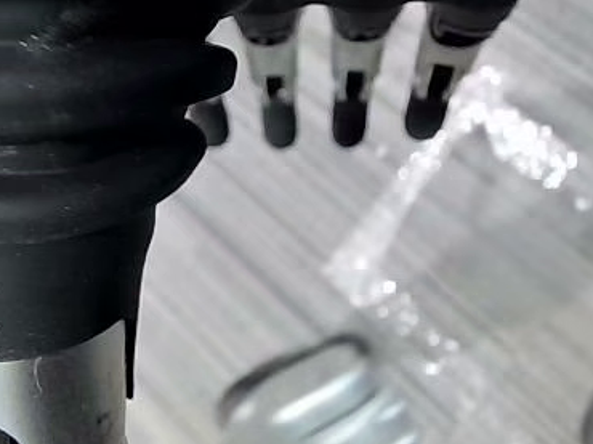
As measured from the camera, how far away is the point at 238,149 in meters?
0.646

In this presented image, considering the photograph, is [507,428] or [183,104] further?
[507,428]

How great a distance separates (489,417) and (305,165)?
0.373 meters

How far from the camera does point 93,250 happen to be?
0.063 metres

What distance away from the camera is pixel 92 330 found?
0.070 meters

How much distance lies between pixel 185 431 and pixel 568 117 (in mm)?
614

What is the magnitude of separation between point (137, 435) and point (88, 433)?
63.2cm

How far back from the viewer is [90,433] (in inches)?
3.28

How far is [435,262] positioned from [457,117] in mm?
181

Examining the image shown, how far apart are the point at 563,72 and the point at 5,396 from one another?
665 millimetres

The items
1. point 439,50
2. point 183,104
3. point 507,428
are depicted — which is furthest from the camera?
point 507,428

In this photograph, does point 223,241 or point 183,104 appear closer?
point 183,104

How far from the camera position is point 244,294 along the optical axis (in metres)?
0.631

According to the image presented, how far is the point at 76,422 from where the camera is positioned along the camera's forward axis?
0.077 meters

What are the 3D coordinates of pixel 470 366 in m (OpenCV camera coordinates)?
(0.205, 0.170, 0.582)

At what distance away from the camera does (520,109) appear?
0.593 m

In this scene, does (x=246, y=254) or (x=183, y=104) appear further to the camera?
(x=246, y=254)

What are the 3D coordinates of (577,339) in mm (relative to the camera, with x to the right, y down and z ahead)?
(323, 134, 568)

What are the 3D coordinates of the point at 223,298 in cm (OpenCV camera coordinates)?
(-9.6, 10.1, 63.5)

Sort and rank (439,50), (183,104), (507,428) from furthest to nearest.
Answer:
(507,428) → (439,50) → (183,104)

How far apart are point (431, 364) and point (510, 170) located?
252mm

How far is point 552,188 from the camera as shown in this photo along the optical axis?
582 mm

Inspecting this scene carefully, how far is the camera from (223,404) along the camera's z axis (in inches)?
24.53
